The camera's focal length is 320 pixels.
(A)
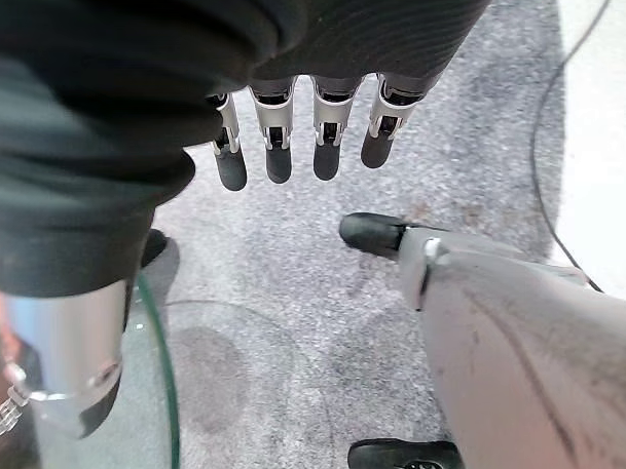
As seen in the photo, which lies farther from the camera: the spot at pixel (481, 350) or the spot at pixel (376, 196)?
the spot at pixel (376, 196)
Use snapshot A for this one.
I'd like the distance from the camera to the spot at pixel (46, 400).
5.8 centimetres
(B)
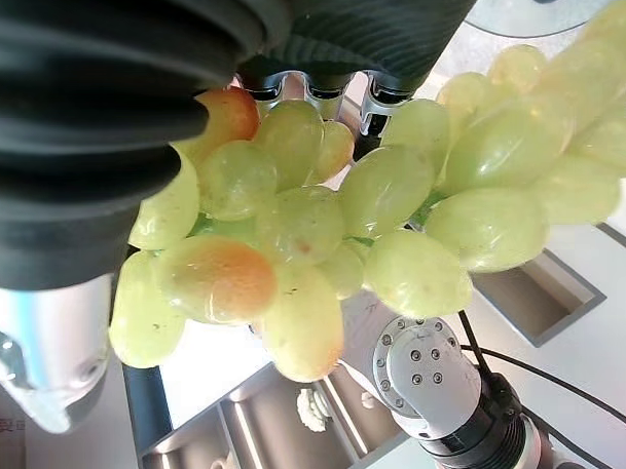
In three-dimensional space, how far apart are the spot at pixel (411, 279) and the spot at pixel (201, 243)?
5.8 centimetres
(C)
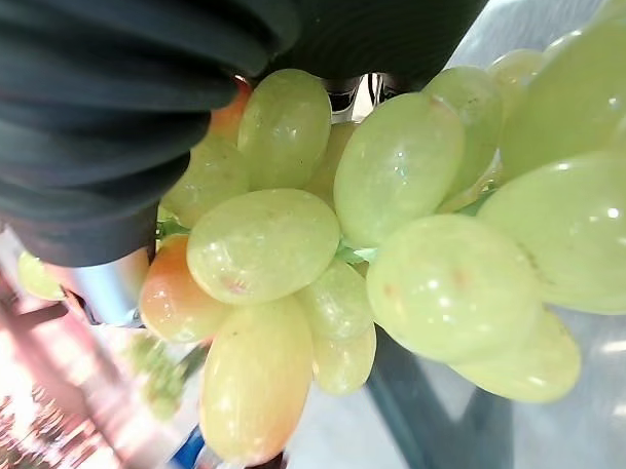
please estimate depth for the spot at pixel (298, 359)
8.3 centimetres
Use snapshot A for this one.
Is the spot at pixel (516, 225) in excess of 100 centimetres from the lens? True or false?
false
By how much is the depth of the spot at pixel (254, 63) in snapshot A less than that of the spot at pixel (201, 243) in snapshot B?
2.1 centimetres
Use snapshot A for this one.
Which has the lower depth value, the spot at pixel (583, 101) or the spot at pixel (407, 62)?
the spot at pixel (407, 62)
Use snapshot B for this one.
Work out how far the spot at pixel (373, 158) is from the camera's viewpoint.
9.8 centimetres
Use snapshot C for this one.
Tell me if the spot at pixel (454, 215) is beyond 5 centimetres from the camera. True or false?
true
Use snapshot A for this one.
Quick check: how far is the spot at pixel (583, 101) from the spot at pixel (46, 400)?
76.9 centimetres
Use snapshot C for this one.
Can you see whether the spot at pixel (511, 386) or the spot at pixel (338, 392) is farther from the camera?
the spot at pixel (338, 392)
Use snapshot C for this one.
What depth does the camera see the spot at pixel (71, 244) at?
5.9 centimetres
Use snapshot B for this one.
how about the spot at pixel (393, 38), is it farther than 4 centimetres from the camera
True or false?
true
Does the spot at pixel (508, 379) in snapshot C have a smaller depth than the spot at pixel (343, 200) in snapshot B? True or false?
true
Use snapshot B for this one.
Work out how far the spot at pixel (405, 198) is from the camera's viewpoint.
9.5 centimetres
